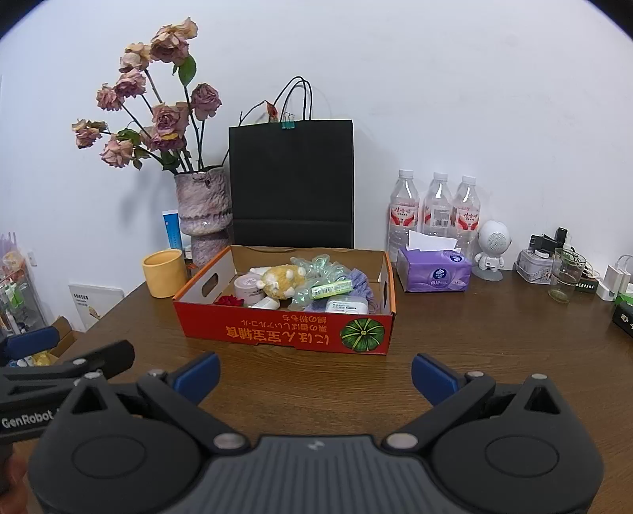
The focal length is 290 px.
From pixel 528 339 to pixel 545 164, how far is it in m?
0.452

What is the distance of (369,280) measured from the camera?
1.949ft

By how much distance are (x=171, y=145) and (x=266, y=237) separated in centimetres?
28.0

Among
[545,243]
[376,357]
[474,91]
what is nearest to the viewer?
[376,357]

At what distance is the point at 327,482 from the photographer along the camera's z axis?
0.044 m

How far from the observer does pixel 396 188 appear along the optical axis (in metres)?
0.603

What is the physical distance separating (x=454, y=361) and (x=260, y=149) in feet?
1.673

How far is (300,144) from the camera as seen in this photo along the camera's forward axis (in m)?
0.513

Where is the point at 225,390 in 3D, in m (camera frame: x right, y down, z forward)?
(-0.117, 0.135, 0.350)

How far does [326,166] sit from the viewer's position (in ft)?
1.713

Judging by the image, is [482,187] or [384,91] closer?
[384,91]

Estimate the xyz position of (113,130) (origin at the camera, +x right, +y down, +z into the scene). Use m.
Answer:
(-0.628, -0.483, 0.656)

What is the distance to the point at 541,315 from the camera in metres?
0.462

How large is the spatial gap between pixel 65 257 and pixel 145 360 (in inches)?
40.42

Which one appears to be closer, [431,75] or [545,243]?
[431,75]

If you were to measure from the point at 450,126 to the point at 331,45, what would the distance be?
0.325 m

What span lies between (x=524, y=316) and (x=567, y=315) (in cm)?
13.1

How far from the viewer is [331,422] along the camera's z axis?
0.308 meters

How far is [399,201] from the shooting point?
597 millimetres

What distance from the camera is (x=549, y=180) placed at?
20.79 inches

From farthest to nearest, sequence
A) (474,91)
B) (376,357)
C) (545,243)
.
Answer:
(545,243) → (474,91) → (376,357)

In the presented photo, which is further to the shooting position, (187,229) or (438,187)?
(187,229)

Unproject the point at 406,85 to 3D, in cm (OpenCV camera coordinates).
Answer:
(19.7, -43.7, 51.4)
